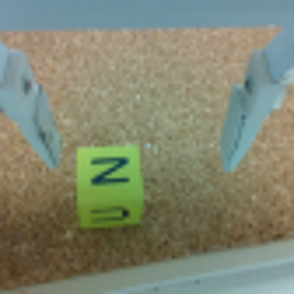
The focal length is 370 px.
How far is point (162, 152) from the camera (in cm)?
24.8
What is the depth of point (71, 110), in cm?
26.5
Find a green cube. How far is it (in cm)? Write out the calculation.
Position in the image: (110, 187)
Edges: (110, 148), (110, 225)
Apparent size = 225 - 148 = 77 px
Real size ≈ 4.4 cm
Depth = focal length * real size / apparent size = 370 * 4.4 / 77 = 21.1 cm
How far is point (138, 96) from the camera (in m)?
0.276
